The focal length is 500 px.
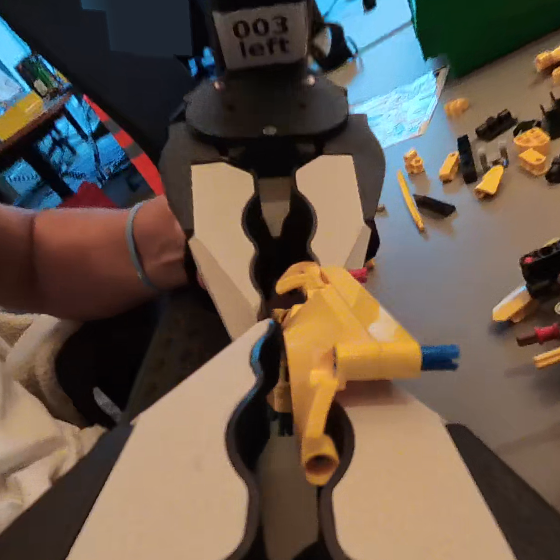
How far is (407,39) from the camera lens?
63.0cm

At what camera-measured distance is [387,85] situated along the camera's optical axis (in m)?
0.56

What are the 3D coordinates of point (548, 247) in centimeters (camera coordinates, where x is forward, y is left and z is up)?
(22.4, -11.8, 1.2)

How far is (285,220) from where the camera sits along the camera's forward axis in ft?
0.78

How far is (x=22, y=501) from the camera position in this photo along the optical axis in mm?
301

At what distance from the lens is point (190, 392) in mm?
102

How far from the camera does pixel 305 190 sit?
21.1 centimetres

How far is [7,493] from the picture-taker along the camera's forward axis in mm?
310

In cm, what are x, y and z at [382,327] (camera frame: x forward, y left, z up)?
(10.2, -2.1, -1.1)

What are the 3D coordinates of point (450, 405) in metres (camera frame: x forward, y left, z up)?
(0.213, -0.076, -0.057)

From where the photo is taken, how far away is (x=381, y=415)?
3.67 inches

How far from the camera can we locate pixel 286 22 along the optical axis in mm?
240
